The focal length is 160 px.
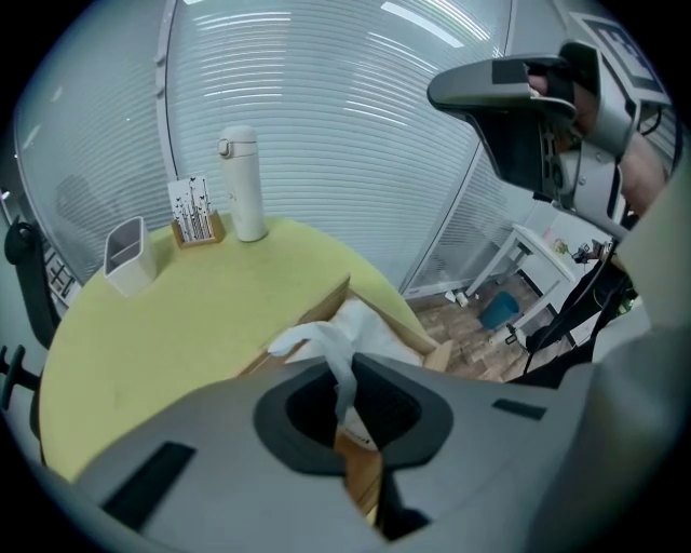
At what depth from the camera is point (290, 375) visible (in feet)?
0.24

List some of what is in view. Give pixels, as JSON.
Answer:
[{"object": "box", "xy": [324, 311]}]

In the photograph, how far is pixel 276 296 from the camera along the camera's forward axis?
0.23m

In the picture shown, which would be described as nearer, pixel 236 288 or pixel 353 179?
pixel 236 288

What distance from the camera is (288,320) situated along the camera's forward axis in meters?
0.21

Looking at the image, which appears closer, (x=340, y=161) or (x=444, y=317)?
(x=340, y=161)

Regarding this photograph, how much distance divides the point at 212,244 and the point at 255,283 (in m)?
0.16

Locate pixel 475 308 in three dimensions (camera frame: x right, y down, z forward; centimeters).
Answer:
(111.7, 27.9, 117.1)

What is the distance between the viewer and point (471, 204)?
0.63 meters

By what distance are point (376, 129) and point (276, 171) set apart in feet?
1.03

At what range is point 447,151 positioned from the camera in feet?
1.47

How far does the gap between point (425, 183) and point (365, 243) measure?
13.42 inches

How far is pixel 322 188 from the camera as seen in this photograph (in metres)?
0.47

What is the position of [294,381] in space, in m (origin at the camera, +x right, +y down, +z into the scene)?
(-0.024, 0.050, 0.067)

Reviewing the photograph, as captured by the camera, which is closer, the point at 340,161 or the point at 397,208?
the point at 340,161

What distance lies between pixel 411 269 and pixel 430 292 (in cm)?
38.7

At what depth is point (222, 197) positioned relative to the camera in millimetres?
393

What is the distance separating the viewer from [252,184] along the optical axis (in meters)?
0.23
